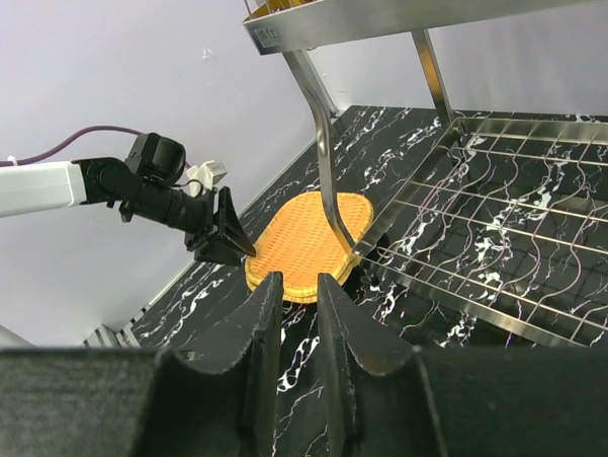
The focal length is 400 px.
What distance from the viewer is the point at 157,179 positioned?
1.869 feet

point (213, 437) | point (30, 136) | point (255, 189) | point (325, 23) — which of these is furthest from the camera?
point (255, 189)

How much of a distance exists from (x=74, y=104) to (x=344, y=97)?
0.583 meters

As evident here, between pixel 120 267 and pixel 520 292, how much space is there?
0.731 meters

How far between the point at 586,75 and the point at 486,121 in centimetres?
13.9

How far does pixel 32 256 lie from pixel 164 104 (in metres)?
0.376

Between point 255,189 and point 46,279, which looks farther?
point 255,189

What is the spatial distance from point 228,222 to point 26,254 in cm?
39.6

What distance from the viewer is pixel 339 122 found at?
93.6cm

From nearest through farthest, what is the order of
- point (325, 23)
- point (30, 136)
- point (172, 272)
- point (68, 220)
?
point (325, 23)
point (30, 136)
point (68, 220)
point (172, 272)

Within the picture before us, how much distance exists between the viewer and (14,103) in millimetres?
643

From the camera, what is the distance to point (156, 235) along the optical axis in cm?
84.9

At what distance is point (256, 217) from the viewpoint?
2.697 ft

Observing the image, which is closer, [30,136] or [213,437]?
[213,437]

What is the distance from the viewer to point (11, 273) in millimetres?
707

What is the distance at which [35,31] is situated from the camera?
2.083 feet

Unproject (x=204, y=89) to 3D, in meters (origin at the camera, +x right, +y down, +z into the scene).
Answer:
(-0.206, -0.289, 0.823)

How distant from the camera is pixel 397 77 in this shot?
79.7cm

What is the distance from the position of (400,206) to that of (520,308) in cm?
25.2

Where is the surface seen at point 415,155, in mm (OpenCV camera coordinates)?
(201, -131, 715)

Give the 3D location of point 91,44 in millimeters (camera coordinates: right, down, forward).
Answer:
(-370, -321, 684)

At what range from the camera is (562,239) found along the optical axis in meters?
0.470

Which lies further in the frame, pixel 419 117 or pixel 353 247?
pixel 419 117
